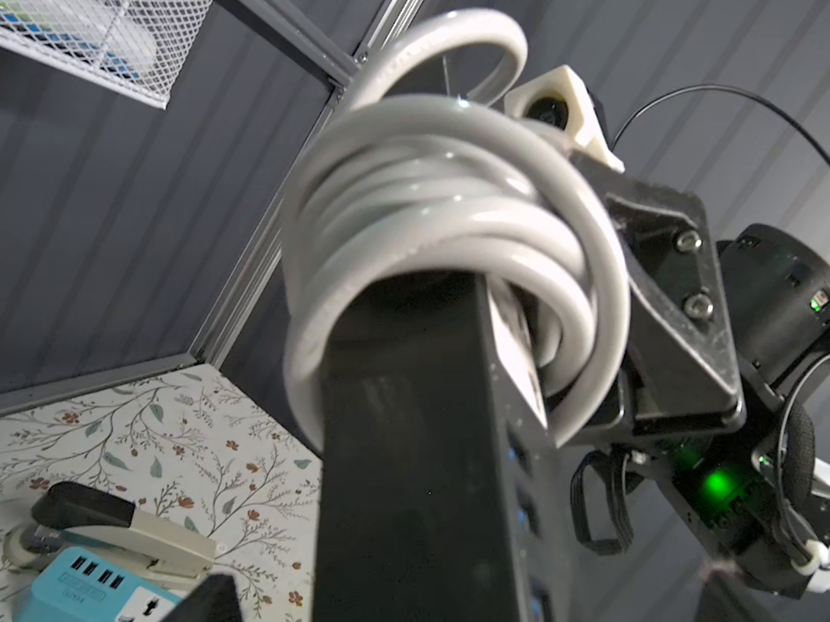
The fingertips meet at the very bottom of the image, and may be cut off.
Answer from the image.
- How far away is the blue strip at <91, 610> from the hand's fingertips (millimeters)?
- 418 mm
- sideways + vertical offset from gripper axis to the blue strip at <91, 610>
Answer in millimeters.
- left 272 mm and down 264 mm
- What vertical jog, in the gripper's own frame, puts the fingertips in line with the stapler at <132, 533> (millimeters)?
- down 259 mm
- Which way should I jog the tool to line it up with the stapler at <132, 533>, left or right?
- left
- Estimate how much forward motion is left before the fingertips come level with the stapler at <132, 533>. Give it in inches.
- 9.3 in
